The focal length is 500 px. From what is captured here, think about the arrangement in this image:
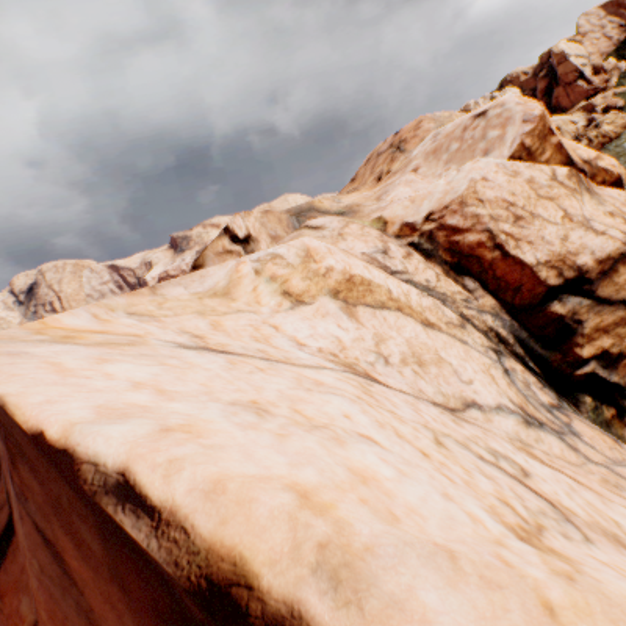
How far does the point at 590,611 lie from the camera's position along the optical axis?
2.90 metres

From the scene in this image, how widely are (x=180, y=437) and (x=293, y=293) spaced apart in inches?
257

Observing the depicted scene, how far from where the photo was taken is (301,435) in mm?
3667

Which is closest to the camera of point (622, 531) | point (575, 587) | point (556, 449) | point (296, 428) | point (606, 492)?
point (575, 587)

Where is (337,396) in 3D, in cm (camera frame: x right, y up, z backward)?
(26, -88, -521)

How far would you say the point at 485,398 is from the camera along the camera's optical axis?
9328 mm

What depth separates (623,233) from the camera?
46.9 ft

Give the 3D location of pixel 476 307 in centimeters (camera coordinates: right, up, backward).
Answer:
(451, 13, -1377)

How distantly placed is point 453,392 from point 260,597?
709 cm

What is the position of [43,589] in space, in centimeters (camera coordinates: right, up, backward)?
(-201, -207, -369)

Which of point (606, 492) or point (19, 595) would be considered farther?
point (606, 492)

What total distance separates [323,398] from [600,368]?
11.9 metres

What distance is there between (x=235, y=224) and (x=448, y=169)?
864 cm

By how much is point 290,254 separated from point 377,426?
5.66 meters

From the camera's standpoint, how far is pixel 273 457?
311 centimetres

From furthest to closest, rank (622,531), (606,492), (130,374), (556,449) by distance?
(556,449), (606,492), (622,531), (130,374)

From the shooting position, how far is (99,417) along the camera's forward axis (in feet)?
10.4

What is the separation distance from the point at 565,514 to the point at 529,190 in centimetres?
1172

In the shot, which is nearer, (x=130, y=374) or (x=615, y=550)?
(x=130, y=374)

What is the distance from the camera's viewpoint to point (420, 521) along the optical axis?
3.15 metres

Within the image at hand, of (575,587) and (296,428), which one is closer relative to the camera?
(575,587)

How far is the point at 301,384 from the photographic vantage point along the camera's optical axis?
5.37 metres

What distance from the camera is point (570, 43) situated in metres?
75.5
